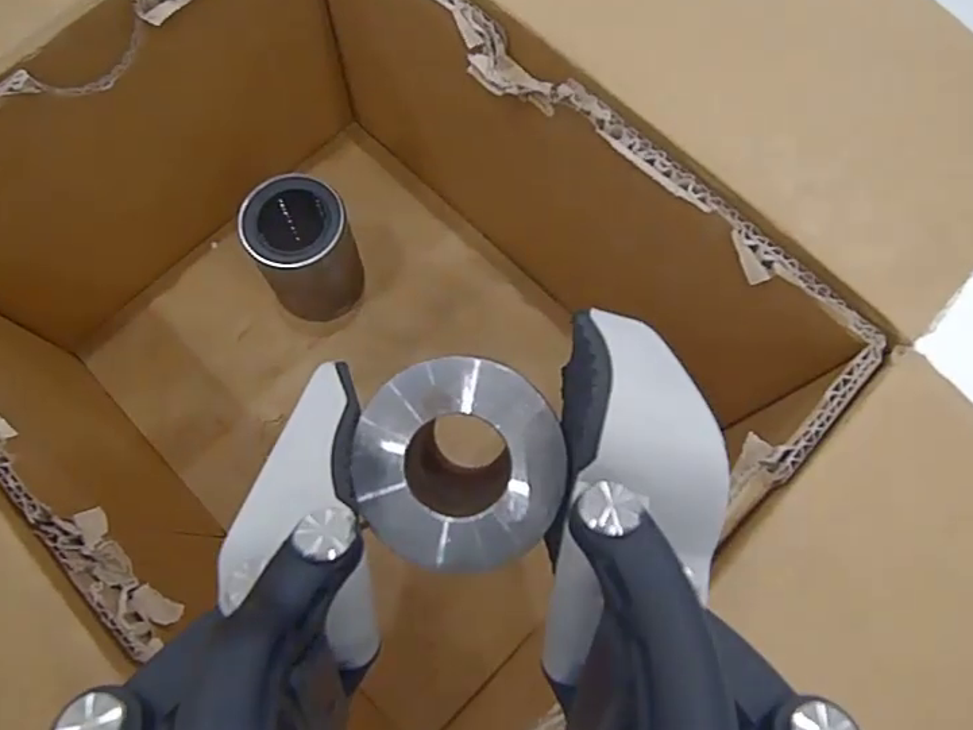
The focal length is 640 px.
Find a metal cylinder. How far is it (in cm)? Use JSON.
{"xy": [292, 224], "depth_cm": 32.9}
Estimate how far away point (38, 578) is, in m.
0.174
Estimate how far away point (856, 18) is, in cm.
23.0
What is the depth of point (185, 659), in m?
0.080
